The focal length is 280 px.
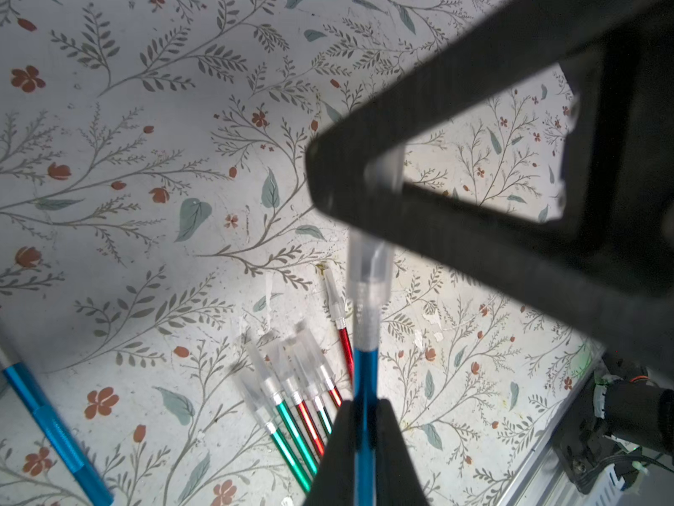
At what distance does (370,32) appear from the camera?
0.987ft

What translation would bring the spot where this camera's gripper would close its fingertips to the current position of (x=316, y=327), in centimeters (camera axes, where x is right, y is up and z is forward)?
(-2.4, -0.7, 14.1)

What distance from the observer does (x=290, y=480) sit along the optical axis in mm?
213

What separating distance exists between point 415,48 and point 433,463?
1.326ft

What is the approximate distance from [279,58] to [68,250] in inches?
8.35

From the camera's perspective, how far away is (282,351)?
0.218 meters

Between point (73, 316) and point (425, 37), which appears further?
point (425, 37)

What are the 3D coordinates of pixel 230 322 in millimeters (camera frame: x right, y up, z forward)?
(-77, -48, 217)

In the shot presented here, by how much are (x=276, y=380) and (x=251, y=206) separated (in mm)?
126

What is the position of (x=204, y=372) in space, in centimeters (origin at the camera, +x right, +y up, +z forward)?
(-9.1, -7.8, 20.7)

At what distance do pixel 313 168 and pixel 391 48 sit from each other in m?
0.320

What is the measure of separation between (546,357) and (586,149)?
0.347 metres

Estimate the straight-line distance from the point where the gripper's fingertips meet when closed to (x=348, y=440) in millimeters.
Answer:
21

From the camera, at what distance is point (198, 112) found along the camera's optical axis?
233mm

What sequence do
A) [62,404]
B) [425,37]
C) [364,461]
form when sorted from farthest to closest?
[425,37] > [62,404] > [364,461]

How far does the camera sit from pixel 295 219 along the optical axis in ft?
0.802

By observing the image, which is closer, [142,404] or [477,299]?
[142,404]

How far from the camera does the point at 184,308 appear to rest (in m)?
0.209

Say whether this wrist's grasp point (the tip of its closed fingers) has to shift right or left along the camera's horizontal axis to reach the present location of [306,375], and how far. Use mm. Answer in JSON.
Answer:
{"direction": "left", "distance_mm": 31}

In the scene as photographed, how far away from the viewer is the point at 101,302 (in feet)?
0.640

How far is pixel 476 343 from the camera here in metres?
0.282

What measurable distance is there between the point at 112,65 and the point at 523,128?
439 mm

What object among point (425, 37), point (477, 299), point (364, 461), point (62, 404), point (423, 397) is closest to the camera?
point (364, 461)

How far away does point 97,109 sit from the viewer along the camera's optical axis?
0.696 feet

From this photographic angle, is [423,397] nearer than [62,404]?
No

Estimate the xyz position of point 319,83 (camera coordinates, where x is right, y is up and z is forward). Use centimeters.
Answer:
(-1.5, 15.0, 27.1)

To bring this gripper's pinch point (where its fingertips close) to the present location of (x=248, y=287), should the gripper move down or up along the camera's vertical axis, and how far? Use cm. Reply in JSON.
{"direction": "up", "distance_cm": 2.6}
